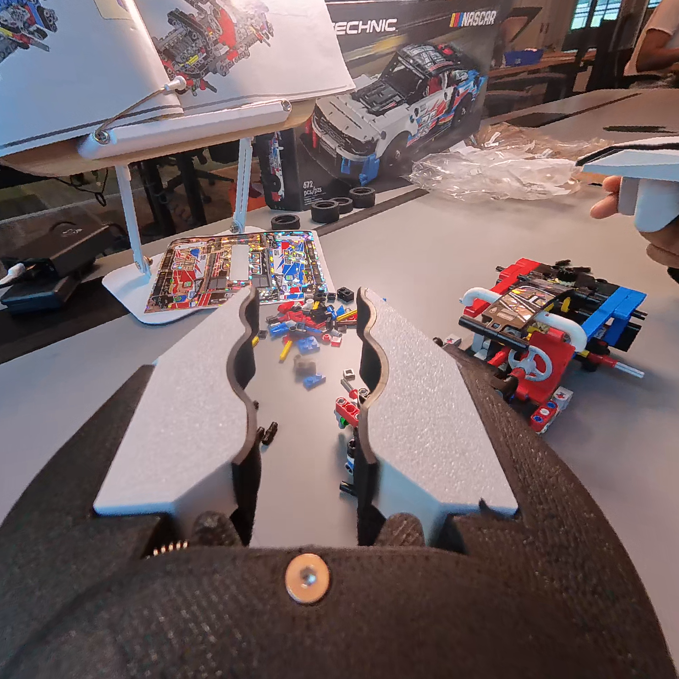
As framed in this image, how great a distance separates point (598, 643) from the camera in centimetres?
5.2

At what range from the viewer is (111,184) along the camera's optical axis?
304.9 cm

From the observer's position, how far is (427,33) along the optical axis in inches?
21.71

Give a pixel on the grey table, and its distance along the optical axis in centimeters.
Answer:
(417, 248), 47.1 centimeters

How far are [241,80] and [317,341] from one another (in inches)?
10.45

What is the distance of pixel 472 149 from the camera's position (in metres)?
0.670

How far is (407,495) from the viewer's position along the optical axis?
0.069 m

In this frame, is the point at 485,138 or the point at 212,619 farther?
the point at 485,138

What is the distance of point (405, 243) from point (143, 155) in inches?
12.36

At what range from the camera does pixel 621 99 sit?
1188mm

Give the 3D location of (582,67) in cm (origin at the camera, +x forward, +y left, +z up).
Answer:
(374.3, -237.0, 269.4)

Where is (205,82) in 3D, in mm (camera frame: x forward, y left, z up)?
(319, 123, 236)

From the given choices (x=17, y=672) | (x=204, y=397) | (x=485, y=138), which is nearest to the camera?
(x=17, y=672)

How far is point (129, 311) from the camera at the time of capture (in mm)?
365

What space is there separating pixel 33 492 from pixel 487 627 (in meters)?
0.073

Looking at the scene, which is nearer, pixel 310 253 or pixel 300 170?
pixel 310 253

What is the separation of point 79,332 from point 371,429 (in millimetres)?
373

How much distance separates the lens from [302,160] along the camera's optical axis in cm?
55.3
